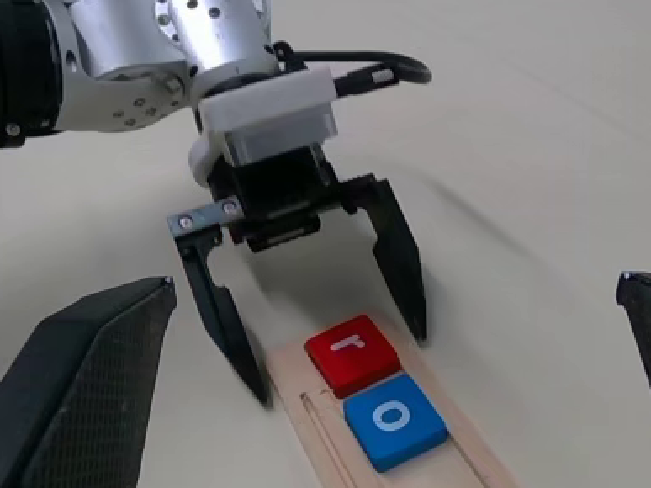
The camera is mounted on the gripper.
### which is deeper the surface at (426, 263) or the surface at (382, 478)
The surface at (426, 263)

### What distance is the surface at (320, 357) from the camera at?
29.2 cm

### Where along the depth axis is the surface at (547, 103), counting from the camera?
45.6 cm

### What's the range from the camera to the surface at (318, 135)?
27.2 cm

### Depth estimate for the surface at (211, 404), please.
29.8 cm

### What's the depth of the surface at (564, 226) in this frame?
35.7 cm

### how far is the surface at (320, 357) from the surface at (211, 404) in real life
5.4 cm

